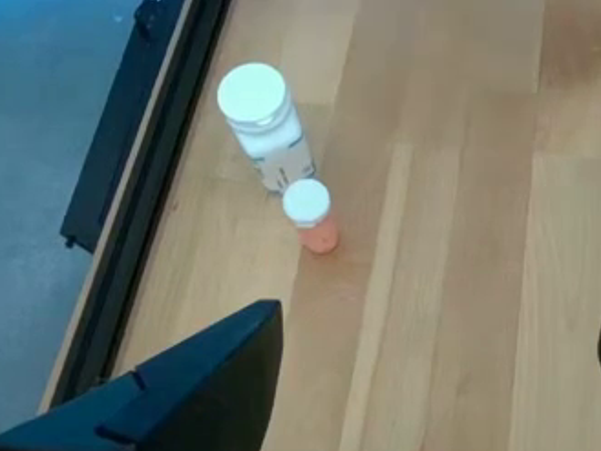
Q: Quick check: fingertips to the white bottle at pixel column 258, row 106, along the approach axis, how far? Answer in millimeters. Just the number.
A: 234
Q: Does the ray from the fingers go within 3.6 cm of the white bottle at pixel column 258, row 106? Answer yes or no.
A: No.
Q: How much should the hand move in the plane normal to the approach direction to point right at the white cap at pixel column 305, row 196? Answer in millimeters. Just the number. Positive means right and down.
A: (-58, 40)
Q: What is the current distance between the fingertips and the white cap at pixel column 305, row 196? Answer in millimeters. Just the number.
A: 230
